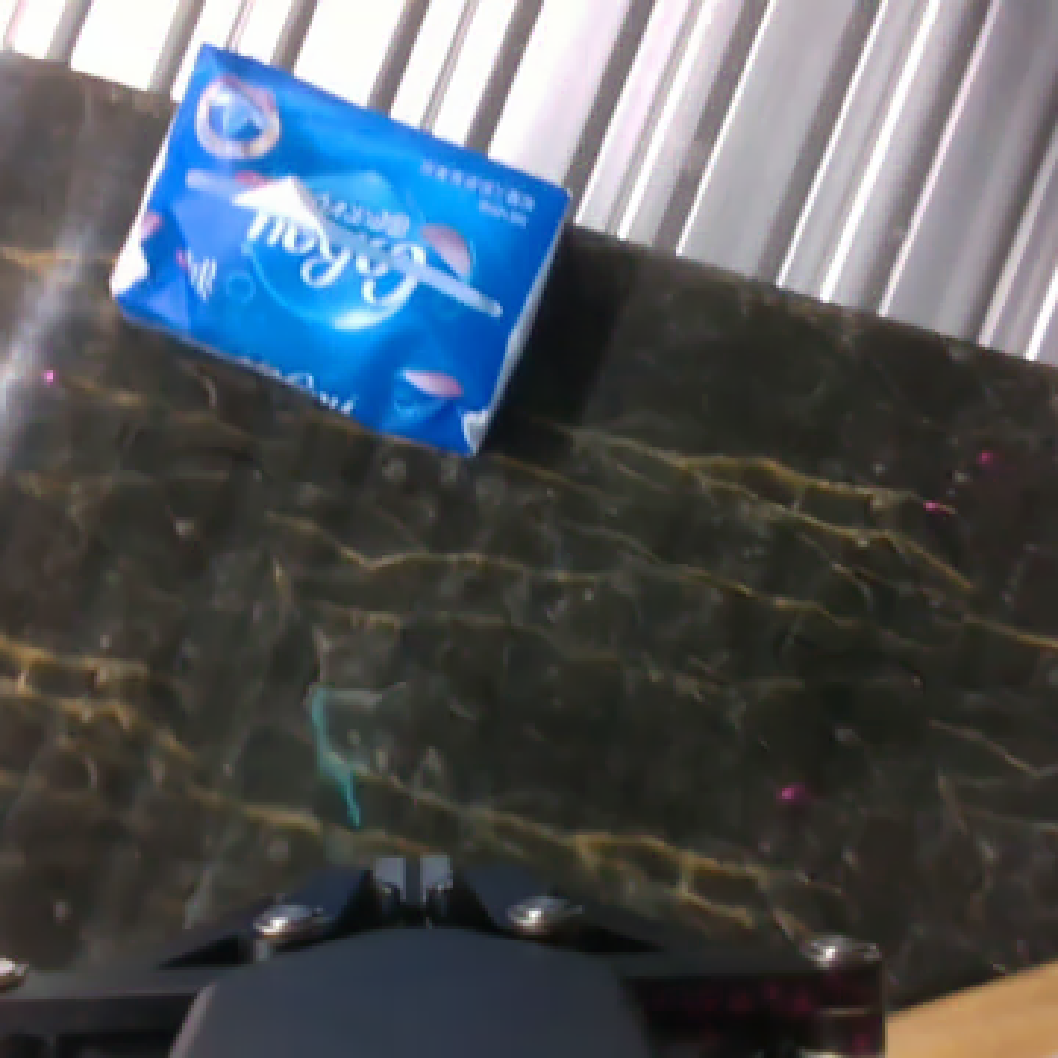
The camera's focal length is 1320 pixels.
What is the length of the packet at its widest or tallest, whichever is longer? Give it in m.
0.14
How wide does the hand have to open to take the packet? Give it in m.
0.10
